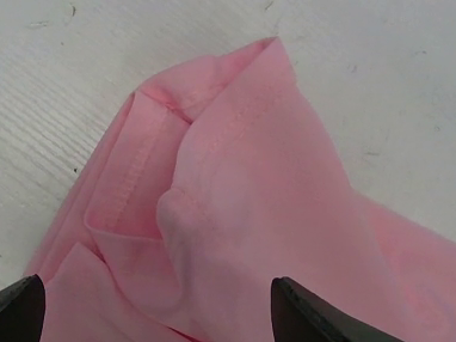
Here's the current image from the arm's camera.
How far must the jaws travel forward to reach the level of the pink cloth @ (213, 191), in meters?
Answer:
0.066 m
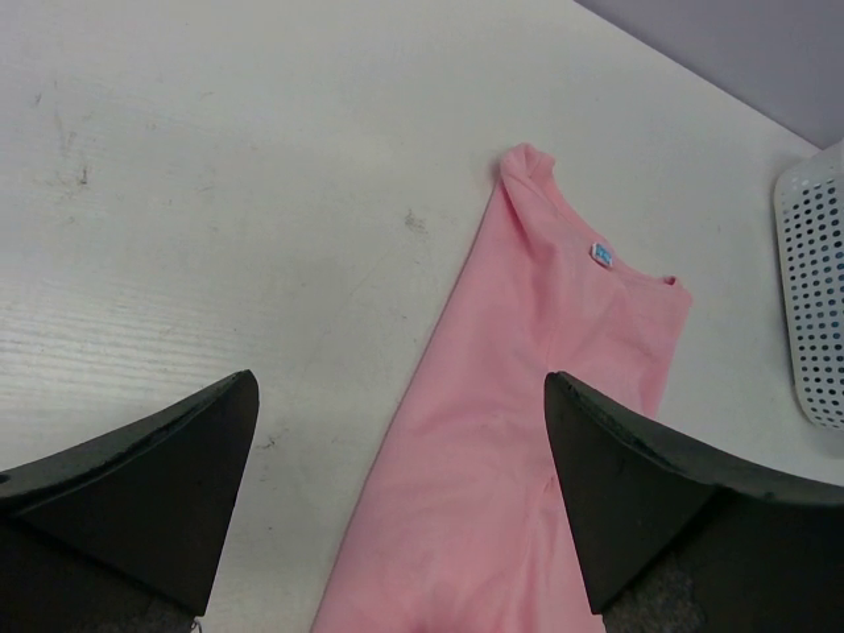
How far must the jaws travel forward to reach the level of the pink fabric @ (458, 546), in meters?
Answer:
0.019 m
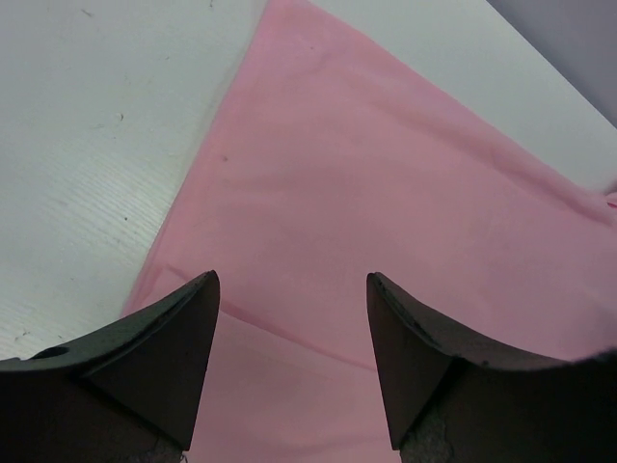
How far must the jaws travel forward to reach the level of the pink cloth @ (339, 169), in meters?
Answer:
0.153 m
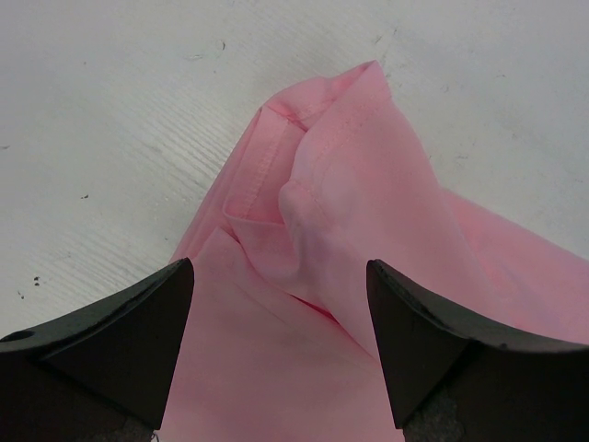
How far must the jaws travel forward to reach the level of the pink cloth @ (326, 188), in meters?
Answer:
0.061 m
